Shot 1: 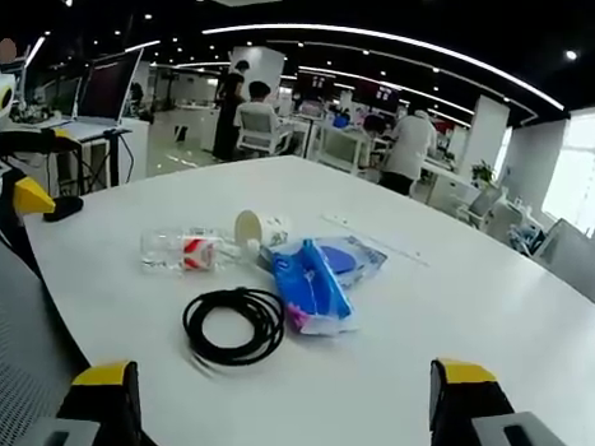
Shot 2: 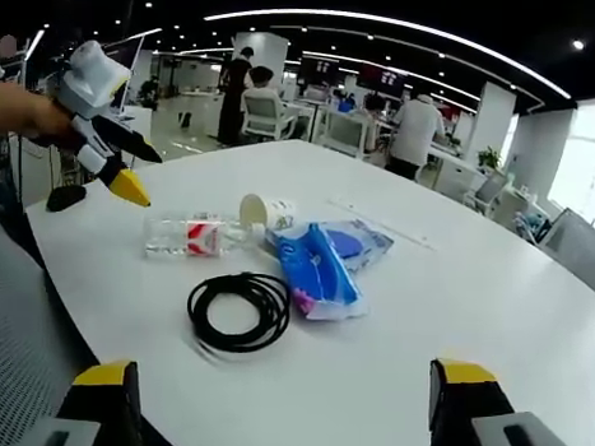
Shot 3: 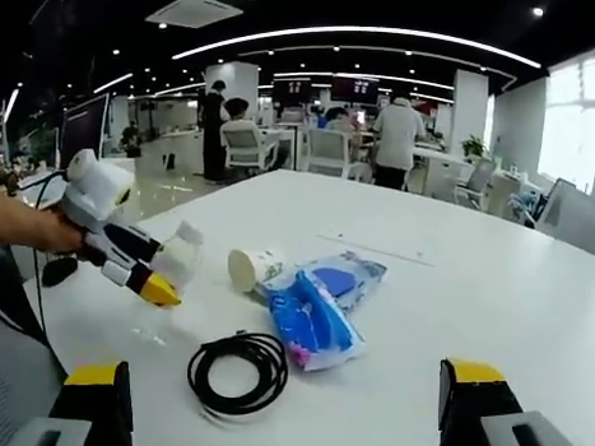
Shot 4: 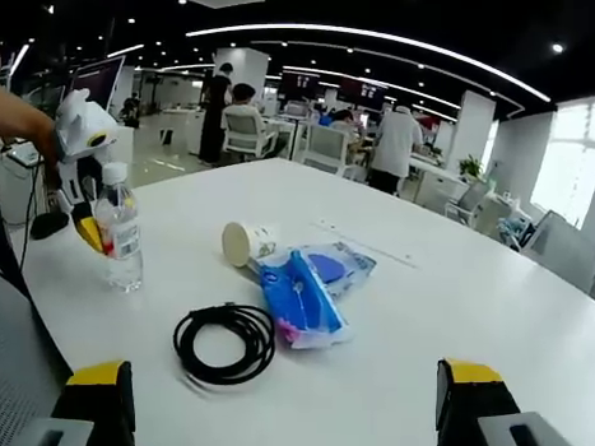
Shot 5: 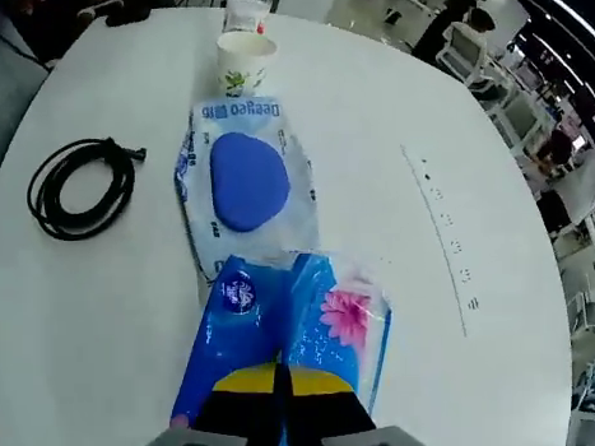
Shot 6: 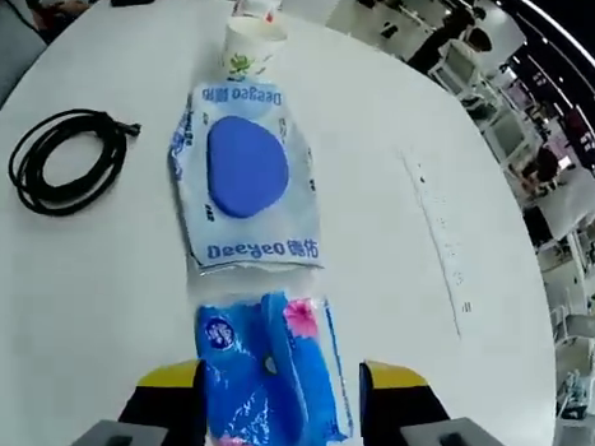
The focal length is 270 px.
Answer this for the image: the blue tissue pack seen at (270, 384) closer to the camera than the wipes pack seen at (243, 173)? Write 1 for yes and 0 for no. 1
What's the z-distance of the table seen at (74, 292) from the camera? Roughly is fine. 14 cm.
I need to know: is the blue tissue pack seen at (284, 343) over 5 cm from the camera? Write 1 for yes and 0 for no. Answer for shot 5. 1
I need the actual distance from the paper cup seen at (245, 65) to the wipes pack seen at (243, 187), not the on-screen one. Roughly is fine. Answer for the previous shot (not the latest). 14 cm.
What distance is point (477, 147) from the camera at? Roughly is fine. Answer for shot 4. 449 cm.
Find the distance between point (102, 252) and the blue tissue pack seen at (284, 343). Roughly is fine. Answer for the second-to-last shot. 18 cm.
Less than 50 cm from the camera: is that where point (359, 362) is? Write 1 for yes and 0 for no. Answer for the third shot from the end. 1
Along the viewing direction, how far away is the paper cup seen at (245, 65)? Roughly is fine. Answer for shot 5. 26 cm.
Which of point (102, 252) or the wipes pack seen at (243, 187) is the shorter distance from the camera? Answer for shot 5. Point (102, 252).
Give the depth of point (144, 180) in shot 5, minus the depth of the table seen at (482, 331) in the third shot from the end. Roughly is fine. -15 cm.
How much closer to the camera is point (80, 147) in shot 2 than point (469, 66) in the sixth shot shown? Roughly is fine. 165 cm.
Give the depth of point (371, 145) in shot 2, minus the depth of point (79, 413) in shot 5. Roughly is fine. 247 cm.
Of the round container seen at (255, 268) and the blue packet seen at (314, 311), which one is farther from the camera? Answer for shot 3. The round container.
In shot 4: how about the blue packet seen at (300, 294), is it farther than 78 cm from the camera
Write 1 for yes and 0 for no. 0
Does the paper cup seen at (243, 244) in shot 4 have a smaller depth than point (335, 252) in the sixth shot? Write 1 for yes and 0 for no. 0
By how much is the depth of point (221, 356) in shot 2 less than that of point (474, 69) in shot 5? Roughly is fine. 161 cm.
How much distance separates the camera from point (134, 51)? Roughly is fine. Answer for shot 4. 452 cm.
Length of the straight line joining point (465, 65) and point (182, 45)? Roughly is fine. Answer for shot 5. 271 cm.
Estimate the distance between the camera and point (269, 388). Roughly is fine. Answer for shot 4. 24 cm.
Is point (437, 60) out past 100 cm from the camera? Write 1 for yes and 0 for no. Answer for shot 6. 1
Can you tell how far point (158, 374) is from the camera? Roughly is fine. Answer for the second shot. 20 cm.
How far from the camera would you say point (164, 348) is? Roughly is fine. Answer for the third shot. 30 cm.
